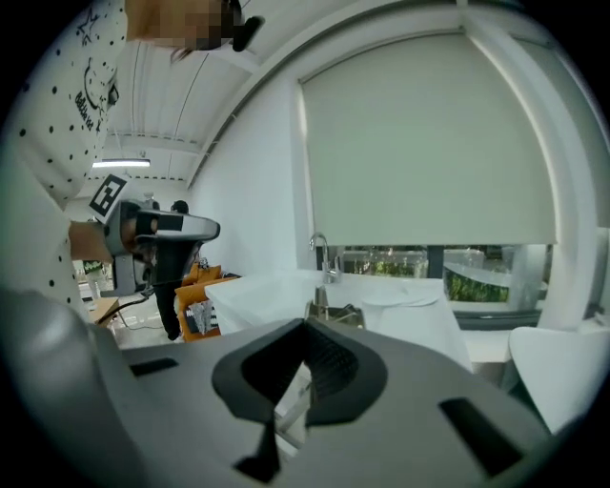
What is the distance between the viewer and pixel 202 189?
7.423 feet

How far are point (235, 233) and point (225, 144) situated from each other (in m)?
1.308

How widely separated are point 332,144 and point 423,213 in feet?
2.326

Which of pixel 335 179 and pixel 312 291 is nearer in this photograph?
pixel 312 291

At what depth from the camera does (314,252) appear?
1.045 metres

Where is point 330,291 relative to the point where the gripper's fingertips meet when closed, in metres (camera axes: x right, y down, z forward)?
(0.110, 0.153, 0.529)

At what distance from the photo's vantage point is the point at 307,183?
0.976m

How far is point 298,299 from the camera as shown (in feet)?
2.442

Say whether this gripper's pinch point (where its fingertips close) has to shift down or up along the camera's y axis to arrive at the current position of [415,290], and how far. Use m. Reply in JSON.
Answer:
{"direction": "down", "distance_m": 0.102}

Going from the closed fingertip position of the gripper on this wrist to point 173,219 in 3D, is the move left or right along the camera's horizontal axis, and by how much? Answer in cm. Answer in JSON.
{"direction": "left", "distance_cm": 14.2}

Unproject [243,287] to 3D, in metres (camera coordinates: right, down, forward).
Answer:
(-0.334, 0.215, 0.699)

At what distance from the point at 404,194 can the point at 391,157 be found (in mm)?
220

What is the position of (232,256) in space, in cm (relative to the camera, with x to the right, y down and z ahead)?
(-86.1, 12.3, 153.0)

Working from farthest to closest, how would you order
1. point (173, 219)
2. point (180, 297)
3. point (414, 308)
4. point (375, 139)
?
point (180, 297)
point (375, 139)
point (414, 308)
point (173, 219)

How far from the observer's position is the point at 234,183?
136.6 centimetres

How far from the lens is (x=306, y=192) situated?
975mm

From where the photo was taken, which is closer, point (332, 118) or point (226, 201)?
point (332, 118)

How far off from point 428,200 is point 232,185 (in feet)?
5.633

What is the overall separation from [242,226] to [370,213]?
1122mm

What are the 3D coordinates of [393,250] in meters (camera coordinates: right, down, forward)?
(0.570, 0.028, 0.878)

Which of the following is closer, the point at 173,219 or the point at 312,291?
the point at 173,219

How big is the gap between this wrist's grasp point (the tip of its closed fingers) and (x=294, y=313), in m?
0.629

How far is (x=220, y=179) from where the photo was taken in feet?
5.383

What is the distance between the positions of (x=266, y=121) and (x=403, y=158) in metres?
1.129

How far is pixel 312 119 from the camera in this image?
0.905m

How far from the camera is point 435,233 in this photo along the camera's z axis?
558 millimetres

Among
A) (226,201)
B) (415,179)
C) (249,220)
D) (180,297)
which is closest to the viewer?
(415,179)
